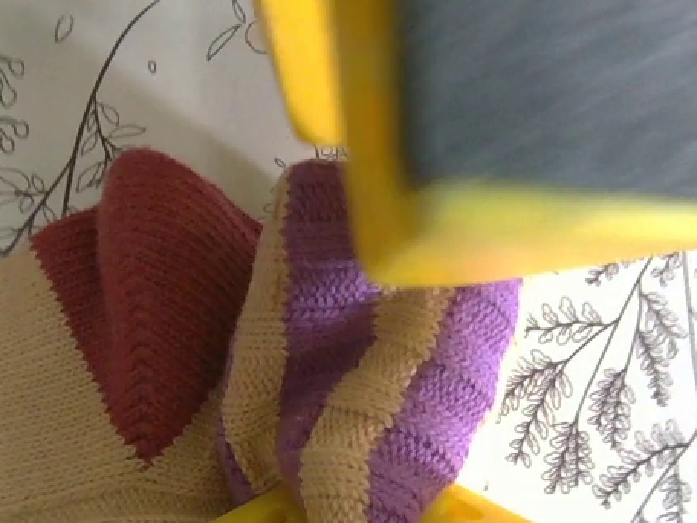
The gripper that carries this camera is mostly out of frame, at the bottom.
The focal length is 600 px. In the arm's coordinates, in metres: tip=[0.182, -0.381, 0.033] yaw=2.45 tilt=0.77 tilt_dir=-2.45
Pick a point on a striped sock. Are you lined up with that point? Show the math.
Striped sock: at (363, 392)
Going straight down, the gripper lands at: (363, 518)
Error right in the picture ≈ -0.003 m
Error up in the picture ≈ 0.017 m
Picture right, in the arm's axes = (cos(yaw), sin(yaw)) = (cos(2.45), sin(2.45)) = (-0.770, 0.638)
Picture up, in the arm's axes = (-sin(yaw), cos(yaw)) = (-0.638, -0.770)
Move = error right × picture right + error up × picture up = -0.003 × (-0.770, 0.638) + 0.017 × (-0.638, -0.770) = (-0.009, -0.015) m
Goal = tip + move = (0.182, -0.381) + (-0.009, -0.015) = (0.173, -0.396) m
Length of the move = √((-0.009)² + (-0.015)²) = 0.017 m
Lined up (within 0.02 m)? 0.017 < 0.02, so yes
